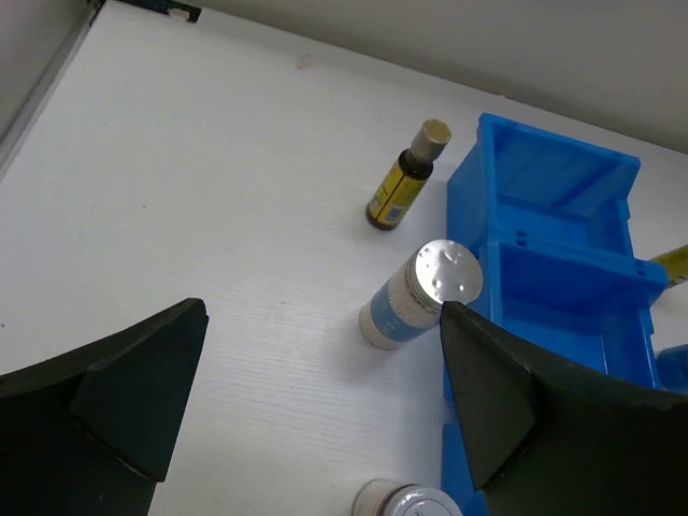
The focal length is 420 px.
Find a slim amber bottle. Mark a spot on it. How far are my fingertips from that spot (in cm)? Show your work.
Where the fingertips would meet: at (320, 309), depth: about 14.9 cm
Slim amber bottle: at (410, 172), depth: about 41.1 cm
Ahead = object depth - fingertip depth = 41.1 - 14.9 = 26.2 cm
Right of the fingertips: about 7.8 cm
Down from the fingertips: about -10.4 cm
Total distance = sqrt(ahead^2 + right^2 + down^2) = sqrt(26.2^2 + 7.8^2 + (-10.4)^2) = 29.2 cm
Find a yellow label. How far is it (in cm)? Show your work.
Location: (398, 192)
Opposite edges: (379, 187), (409, 205)
Span in the image = sqrt((409 - 379)^2 + (205 - 187)^2) = 35 px
Actual span: about 3.8 cm
Depth = focal length * actual span / span in the image = 420 * 3.8 / 35 = 45.6 cm
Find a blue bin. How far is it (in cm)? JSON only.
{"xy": [539, 204], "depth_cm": 57.2}
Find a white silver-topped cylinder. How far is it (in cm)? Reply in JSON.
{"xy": [441, 273], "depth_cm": 32.1}
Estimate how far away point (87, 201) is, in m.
0.437
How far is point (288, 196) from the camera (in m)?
0.492
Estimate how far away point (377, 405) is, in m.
0.418
